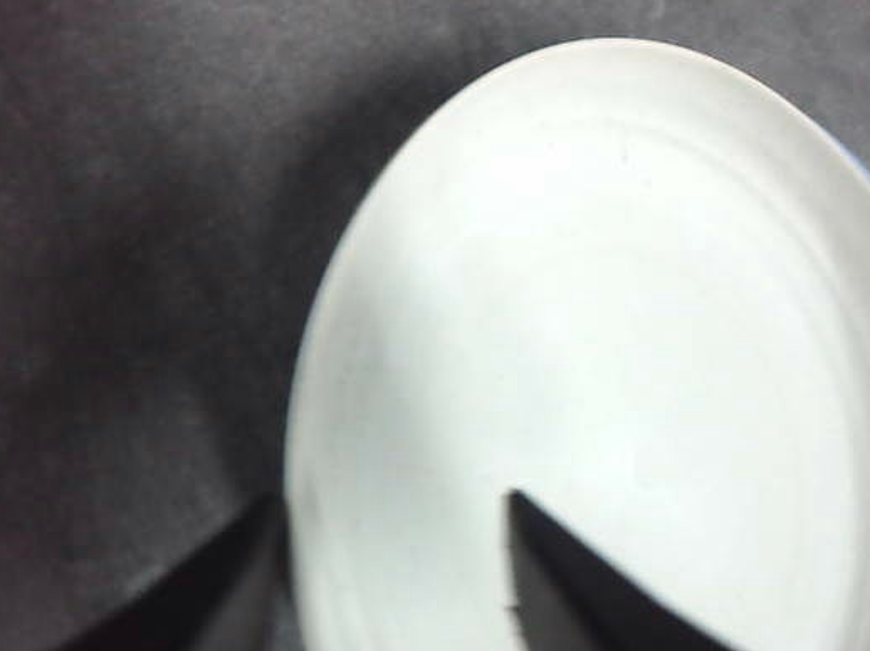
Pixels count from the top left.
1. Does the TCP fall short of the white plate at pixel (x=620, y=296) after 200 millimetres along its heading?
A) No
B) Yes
A
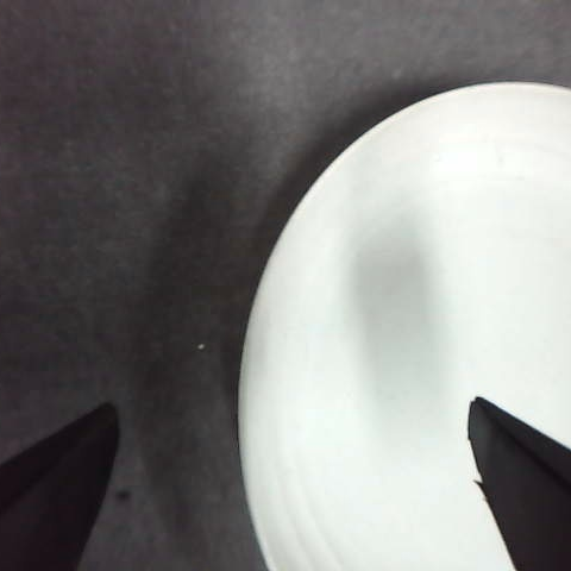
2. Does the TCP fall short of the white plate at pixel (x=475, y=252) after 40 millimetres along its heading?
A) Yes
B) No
A
